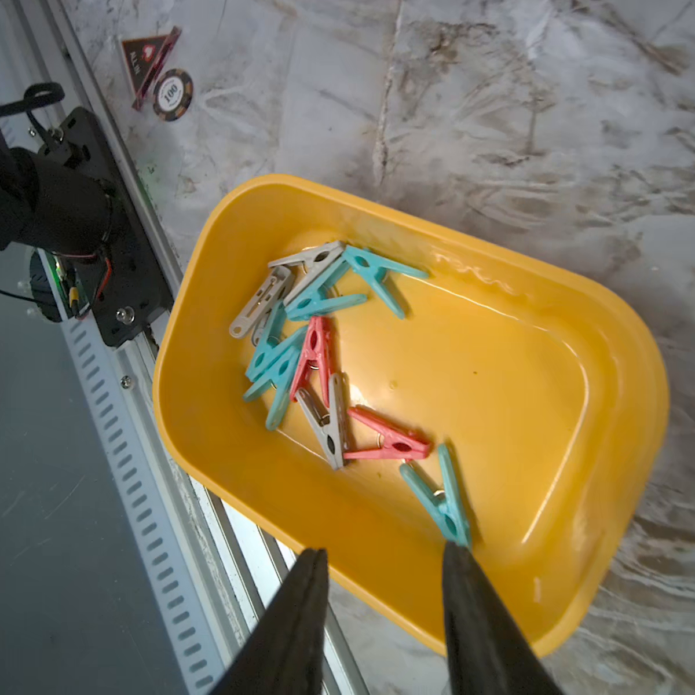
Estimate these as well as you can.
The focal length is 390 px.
Question: The poker chip: left or right of the hand?
Answer: left

Question: Is the gripper going to be short of the poker chip even after moving 20 cm in the direction it points? Answer yes or no.
Answer: Yes.

